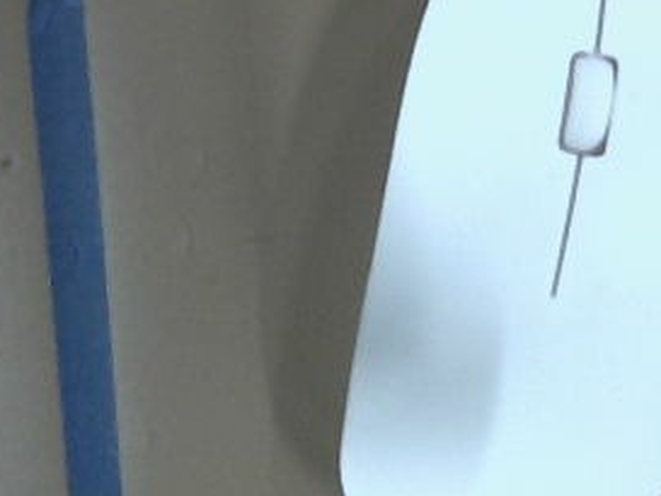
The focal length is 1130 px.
What depth would a depth sensor at the camera report for the spot at (23, 180), in inches? Leave out the unit.
7.8
whats closer to the camera the spot at (85, 359) or the spot at (485, 303)
spot at (485, 303)
The spot at (504, 129) is how far from the camera, in inches? Leave out the unit.
6.8
depth of the spot at (579, 76)
In inches, please. Leave out the unit.
6.8
which one is more distant the spot at (296, 487) or the spot at (437, 197)
spot at (296, 487)
